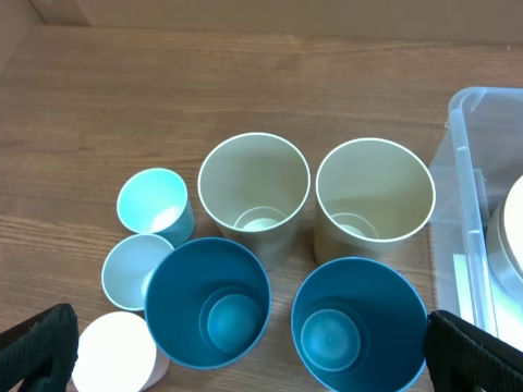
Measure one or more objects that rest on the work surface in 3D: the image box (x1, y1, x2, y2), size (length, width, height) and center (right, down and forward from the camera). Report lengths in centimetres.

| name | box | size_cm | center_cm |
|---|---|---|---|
| blue cup | [145, 237, 271, 370] | [9.2, 7.7, 15.6] | [-3.9, 10.6, 32.8] |

